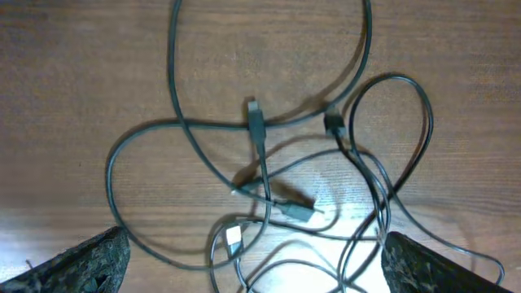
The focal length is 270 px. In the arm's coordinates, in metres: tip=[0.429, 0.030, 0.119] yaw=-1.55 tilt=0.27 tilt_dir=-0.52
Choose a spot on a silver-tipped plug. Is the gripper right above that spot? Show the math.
Silver-tipped plug: pixel (301, 211)
Where the gripper would land: (237, 157)
Offset right in the image ≈ 0.052 m
Offset up in the image ≈ -0.042 m
Image right, in the arm's axes = (cos(yaw), sin(yaw)) = (cos(-1.55), sin(-1.55)) = (0.021, -1.000)
Image up, in the arm's axes = (-sin(yaw), cos(yaw)) = (1.000, 0.021)
Move = offset right × image right + offset up × image up = 0.052 × (0.021, -1.000) + (-0.042) × (1.000, 0.021) = (-0.041, -0.053) m
Target = tip + move = (0.429, 0.030) + (-0.041, -0.053) = (0.388, -0.023) m
Length of the move = √((-0.041)² + (-0.053)²) = 0.067 m
Lined up (within 0.02 m)? 0.067 ≥ 0.02, so no
